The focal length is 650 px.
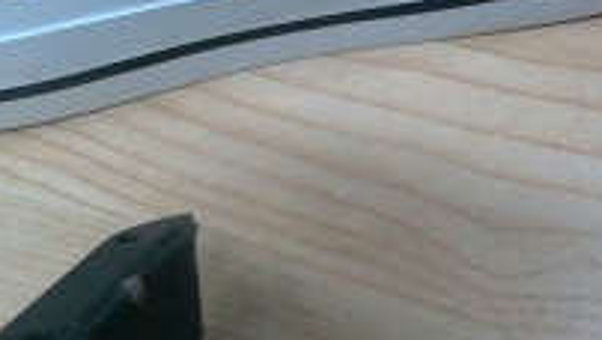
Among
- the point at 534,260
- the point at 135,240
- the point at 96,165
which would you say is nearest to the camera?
the point at 135,240

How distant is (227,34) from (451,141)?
4.5 centimetres

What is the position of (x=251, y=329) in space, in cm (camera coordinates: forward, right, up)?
(10.4, -0.8, -2.6)

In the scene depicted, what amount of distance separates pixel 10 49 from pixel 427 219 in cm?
7.3

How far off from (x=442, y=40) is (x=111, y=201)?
0.232 ft

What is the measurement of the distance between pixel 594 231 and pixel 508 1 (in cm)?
4.7

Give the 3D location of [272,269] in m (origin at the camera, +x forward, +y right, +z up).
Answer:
(0.109, -0.004, -0.017)

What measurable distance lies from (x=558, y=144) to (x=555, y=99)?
0.41 inches

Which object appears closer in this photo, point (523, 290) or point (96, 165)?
point (523, 290)

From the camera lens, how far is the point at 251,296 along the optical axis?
107 millimetres

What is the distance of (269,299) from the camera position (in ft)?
0.348

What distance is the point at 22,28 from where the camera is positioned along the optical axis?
0.359 feet

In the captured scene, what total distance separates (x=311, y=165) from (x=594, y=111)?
55 mm

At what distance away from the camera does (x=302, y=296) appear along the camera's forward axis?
0.105 meters

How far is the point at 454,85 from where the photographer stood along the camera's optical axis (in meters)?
0.125

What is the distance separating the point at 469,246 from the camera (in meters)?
0.107

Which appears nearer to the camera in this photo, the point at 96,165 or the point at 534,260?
the point at 534,260

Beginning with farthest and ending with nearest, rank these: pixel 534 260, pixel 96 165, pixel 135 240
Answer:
pixel 96 165, pixel 534 260, pixel 135 240

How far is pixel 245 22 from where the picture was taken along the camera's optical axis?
0.392ft

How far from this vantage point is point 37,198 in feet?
0.401

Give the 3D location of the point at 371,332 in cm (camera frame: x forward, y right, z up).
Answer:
(10.1, 1.1, -2.6)

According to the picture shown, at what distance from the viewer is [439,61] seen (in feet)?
0.423
